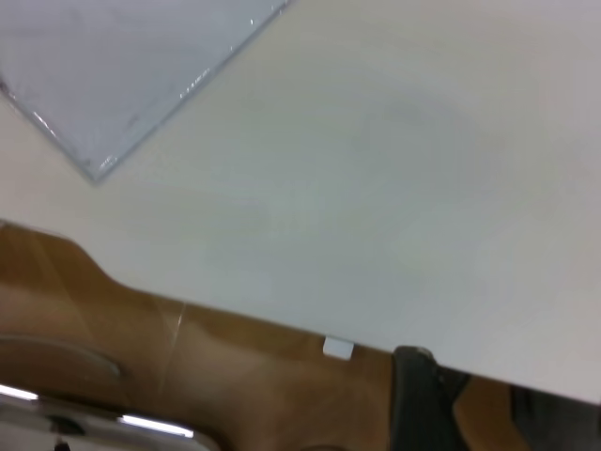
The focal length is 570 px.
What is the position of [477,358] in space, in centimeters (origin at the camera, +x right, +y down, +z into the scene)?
(12.7, 8.9, 40.1)

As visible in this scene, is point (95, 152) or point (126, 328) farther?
point (126, 328)

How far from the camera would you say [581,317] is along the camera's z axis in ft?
1.335

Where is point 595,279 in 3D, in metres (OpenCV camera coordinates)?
(0.214, 0.035, 0.411)

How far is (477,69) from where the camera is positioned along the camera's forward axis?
1.422ft

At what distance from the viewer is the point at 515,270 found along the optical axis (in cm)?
41.1

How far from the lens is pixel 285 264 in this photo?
1.310 feet

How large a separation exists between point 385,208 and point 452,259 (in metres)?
0.060

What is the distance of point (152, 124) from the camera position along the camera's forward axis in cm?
41.2

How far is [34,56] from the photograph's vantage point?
419 millimetres

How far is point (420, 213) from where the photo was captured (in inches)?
16.19

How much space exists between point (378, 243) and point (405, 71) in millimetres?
132

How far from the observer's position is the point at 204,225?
1.308ft

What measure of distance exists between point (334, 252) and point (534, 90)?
19.7 centimetres

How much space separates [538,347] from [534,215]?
0.094 meters
